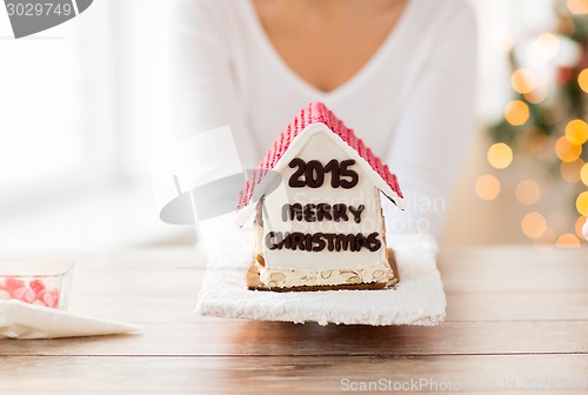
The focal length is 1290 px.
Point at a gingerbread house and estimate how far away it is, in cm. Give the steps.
Location: (319, 211)
Edge pixels: (314, 102), (323, 288)
Size in the image = √((323 − 314)² + (288 − 102)²) = 186 px
Real size ≈ 19.1 cm
Distance = focal length × real size ÷ size in the image = 1290 × 19.1 ÷ 186 = 132.5 cm
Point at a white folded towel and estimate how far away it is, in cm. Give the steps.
Location: (323, 305)
Edge pixels: (204, 283), (443, 293)
Size in the image = √((443 − 204)² + (293 − 283)²) = 239 px
Real size ≈ 24.4 cm
Distance = focal length × real size ÷ size in the image = 1290 × 24.4 ÷ 239 = 131.7 cm
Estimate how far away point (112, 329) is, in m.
1.340
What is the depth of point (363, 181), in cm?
131.1
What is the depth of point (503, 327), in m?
1.374
